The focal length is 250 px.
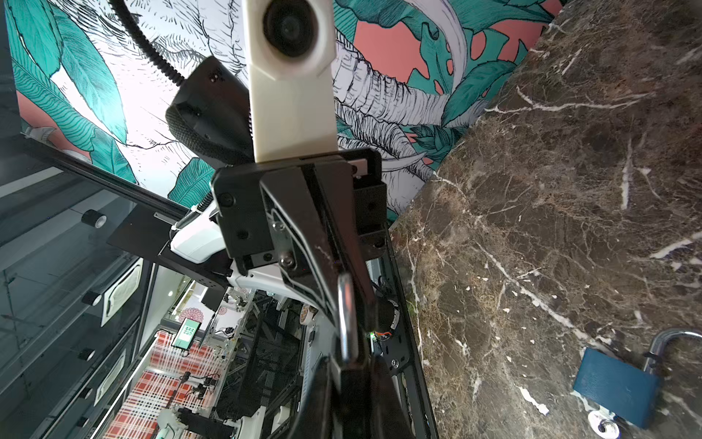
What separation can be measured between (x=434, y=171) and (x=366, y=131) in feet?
0.65

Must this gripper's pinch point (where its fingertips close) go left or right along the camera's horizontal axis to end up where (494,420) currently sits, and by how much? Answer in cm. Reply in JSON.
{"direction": "right", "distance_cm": 16.9}

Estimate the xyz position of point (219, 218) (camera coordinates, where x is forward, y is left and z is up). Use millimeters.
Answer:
(134, 71, 5)

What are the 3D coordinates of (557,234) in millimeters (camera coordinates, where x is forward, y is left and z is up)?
(304, -260, -8)

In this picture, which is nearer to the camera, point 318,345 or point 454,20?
point 454,20

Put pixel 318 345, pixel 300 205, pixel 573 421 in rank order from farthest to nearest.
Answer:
pixel 318 345, pixel 573 421, pixel 300 205

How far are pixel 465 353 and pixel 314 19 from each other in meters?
0.39

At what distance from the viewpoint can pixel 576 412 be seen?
22.5 centimetres

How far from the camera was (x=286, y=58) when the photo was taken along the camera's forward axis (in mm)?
101

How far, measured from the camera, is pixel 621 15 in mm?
349

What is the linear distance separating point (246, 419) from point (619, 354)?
1.08m

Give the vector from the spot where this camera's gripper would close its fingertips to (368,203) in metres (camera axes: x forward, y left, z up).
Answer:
(0.066, -0.014, 0.065)

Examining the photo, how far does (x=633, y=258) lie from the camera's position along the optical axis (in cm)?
23.5

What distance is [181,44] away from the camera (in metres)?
0.52

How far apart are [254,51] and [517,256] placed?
1.233 ft

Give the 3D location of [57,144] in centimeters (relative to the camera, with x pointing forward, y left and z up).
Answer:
(63.2, 74.8, 20.2)

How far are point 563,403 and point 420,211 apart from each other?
1.369 feet

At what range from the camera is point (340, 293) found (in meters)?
0.08

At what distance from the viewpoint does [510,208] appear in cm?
37.8

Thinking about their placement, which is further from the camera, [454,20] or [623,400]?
[454,20]

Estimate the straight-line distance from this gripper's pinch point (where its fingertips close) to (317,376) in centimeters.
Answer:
1.9

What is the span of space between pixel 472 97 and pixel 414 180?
229 mm

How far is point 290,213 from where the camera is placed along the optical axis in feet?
0.35

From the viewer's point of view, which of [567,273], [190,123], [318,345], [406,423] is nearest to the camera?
[406,423]

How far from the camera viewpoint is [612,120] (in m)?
0.30

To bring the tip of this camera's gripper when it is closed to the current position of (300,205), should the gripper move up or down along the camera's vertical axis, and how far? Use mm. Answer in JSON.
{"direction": "up", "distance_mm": 59}
